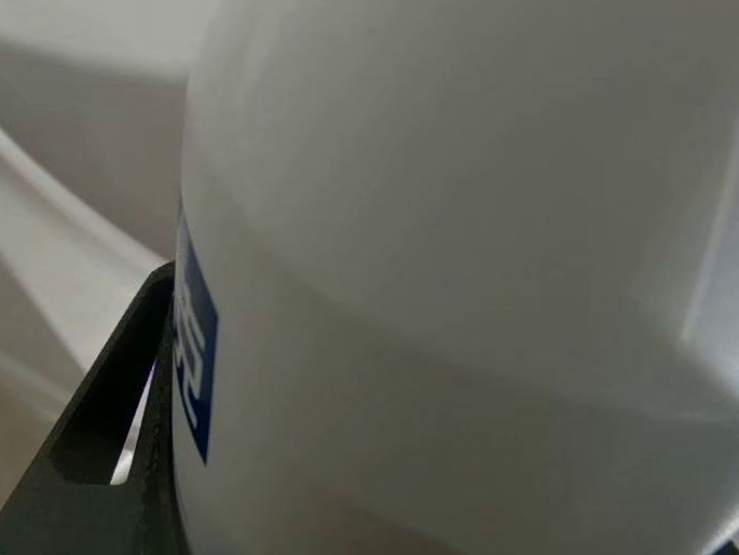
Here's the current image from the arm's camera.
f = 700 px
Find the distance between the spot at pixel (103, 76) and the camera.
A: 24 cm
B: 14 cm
A
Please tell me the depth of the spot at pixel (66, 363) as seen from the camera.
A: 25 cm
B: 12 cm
A
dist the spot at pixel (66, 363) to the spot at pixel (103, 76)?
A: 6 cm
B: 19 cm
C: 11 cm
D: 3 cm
C
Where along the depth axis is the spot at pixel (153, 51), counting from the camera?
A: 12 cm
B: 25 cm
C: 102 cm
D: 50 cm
B
